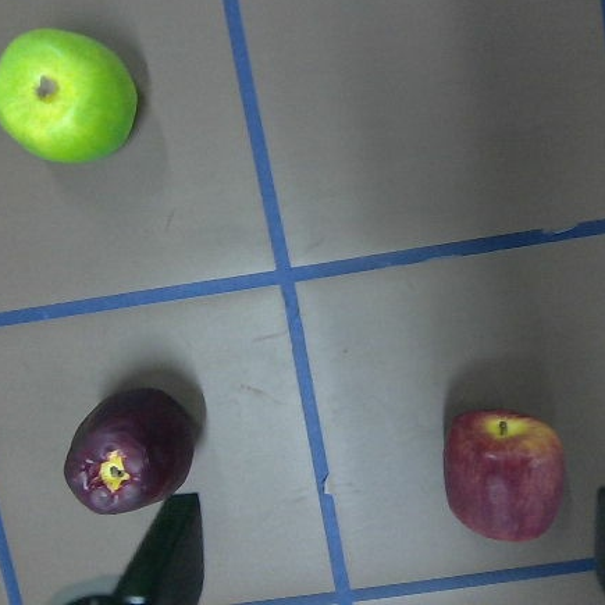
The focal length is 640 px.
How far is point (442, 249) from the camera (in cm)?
43.5
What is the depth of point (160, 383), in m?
0.453
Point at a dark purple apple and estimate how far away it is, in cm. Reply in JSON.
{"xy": [128, 458], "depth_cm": 38.1}
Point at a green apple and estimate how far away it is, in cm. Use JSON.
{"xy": [64, 93], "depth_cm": 36.1}
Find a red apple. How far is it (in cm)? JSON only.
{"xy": [502, 455], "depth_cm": 38.2}
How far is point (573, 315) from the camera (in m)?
0.438
